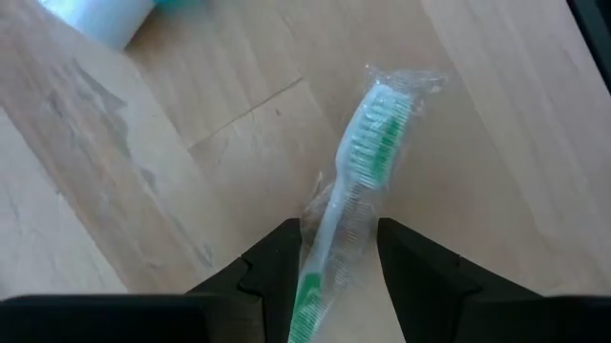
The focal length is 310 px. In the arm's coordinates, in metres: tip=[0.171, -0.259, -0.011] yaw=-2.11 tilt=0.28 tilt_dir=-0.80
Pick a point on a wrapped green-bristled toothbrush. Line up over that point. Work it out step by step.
Wrapped green-bristled toothbrush: pixel (368, 163)
Going straight down, the gripper lands at: (336, 228)
Gap right in the picture ≈ 0.009 m
Gap up in the picture ≈ 0.024 m
Picture right, in the arm's axes = (cos(yaw), sin(yaw)) = (cos(-2.11), sin(-2.11)) = (-0.513, -0.858)
Picture up, in the arm's axes = (-sin(yaw), cos(yaw)) = (0.858, -0.513)
Move = gap right × picture right + gap up × picture up = 0.009 × (-0.513, -0.858) + 0.024 × (0.858, -0.513) = (0.016, -0.020) m
Goal = tip + move = (0.171, -0.259) + (0.016, -0.020) = (0.187, -0.279) m
Distance to move = √(0.016² + (-0.020)²) = 0.026 m
Lined up to begin with (within 0.02 m)? 0.026 ≥ 0.02, so no
